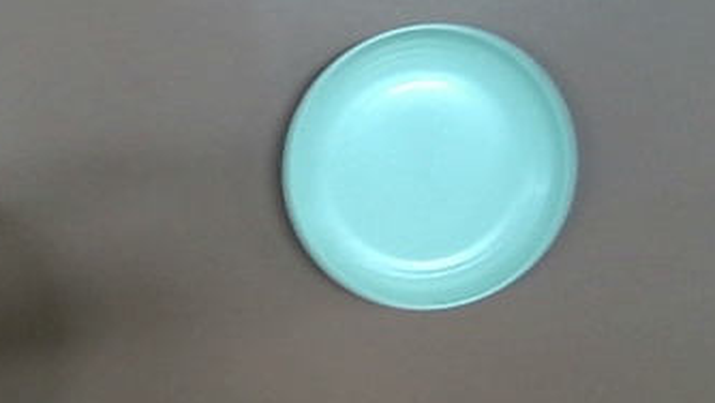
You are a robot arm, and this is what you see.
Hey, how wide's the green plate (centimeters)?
The true width of the green plate is 20.5 cm.

